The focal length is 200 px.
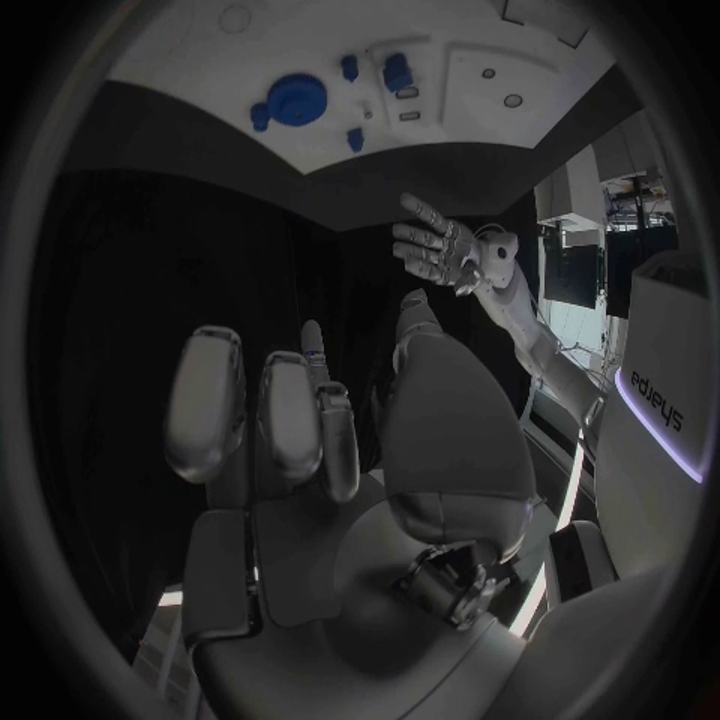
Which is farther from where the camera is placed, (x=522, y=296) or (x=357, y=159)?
(x=522, y=296)

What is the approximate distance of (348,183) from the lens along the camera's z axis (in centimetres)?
35.8

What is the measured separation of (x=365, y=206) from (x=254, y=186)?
298 mm

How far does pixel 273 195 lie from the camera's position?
344mm

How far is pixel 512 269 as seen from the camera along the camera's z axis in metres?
0.308

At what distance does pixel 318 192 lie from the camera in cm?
37.6

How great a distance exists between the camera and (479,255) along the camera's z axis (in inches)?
12.09

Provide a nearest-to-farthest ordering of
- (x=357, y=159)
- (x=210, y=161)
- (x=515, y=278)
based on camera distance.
(x=210, y=161) < (x=357, y=159) < (x=515, y=278)

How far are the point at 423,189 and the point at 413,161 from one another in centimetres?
13.4

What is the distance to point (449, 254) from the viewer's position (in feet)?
0.947

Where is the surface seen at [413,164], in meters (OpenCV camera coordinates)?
(0.105, -0.282, 0.293)

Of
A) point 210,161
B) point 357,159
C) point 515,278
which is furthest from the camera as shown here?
point 515,278

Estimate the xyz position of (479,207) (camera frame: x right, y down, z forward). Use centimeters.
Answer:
(37.0, -36.2, 47.4)

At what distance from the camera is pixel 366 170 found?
12.27 inches

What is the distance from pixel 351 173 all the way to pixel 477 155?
229mm

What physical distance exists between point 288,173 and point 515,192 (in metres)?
0.515

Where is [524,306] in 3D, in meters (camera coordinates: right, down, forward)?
(0.399, -0.099, 0.374)

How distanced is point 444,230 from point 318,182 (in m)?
0.247

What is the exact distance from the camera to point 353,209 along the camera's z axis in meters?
0.499

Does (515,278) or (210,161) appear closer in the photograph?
(210,161)

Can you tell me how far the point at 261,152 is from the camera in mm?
210

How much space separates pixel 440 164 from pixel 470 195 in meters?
0.187

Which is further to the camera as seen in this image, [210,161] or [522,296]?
[522,296]
